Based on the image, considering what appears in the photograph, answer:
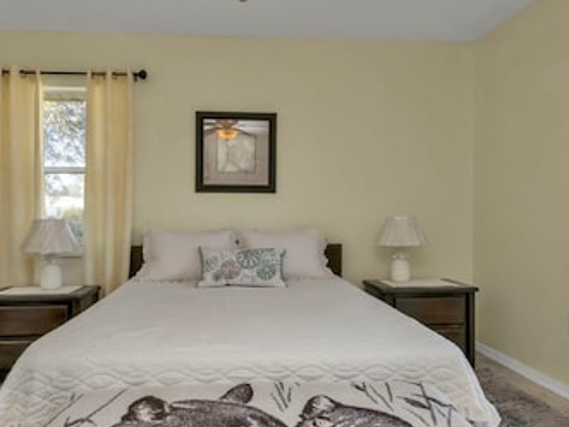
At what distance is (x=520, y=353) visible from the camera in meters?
3.40

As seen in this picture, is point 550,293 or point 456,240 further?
point 456,240

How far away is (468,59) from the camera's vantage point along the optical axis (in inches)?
159

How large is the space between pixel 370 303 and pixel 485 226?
182cm

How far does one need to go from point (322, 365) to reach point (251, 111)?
2562 mm

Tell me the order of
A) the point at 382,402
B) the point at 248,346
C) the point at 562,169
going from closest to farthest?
the point at 382,402 → the point at 248,346 → the point at 562,169

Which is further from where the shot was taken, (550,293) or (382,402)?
(550,293)

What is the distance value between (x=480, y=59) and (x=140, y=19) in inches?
104

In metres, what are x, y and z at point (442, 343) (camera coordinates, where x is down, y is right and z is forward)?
(0.49, 0.59, 1.83)

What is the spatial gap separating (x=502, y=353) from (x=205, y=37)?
129 inches

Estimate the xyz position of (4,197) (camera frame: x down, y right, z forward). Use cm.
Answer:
(-12, -208, 357)

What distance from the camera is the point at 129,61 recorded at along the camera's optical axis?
12.3 ft

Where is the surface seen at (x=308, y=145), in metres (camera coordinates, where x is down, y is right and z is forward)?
(-0.54, 0.19, 3.89)

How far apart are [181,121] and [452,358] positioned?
2.76 meters

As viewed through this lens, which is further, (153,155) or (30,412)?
(153,155)

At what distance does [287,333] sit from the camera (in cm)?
190

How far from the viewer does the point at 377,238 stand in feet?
12.8

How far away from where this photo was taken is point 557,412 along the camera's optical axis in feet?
8.85

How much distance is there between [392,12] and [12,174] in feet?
9.69

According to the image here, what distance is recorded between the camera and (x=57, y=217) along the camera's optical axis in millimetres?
3633

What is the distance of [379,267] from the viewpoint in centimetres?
393

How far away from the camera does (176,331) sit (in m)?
1.92

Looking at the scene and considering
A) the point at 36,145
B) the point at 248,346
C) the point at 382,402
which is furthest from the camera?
the point at 36,145
